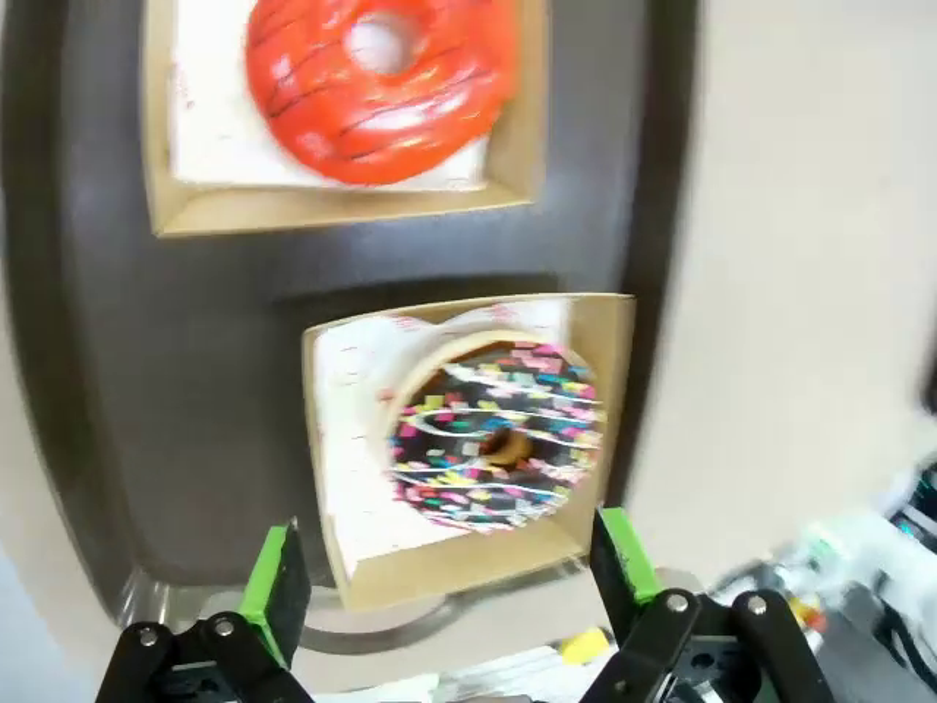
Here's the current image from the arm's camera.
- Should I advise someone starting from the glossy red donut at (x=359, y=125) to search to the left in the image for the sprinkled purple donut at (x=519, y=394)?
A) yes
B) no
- B
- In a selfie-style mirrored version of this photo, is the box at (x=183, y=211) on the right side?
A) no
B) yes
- B
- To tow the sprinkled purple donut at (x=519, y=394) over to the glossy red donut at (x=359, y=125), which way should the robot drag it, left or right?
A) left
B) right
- A
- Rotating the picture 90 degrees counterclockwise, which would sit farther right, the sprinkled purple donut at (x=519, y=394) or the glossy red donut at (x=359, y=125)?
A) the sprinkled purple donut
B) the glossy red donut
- A
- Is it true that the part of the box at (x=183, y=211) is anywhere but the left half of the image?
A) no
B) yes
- A
